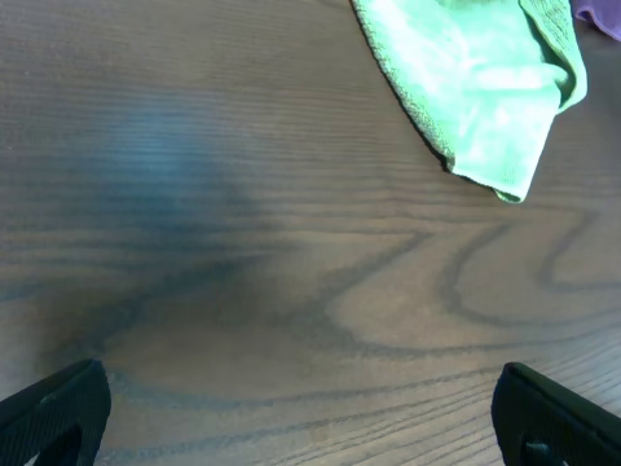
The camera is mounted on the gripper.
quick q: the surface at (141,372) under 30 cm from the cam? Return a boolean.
true
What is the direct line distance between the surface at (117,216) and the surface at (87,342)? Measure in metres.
0.058 m
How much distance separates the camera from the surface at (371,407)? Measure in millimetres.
221 mm
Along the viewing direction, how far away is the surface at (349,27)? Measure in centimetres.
31.0 cm
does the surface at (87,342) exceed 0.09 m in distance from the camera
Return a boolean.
true
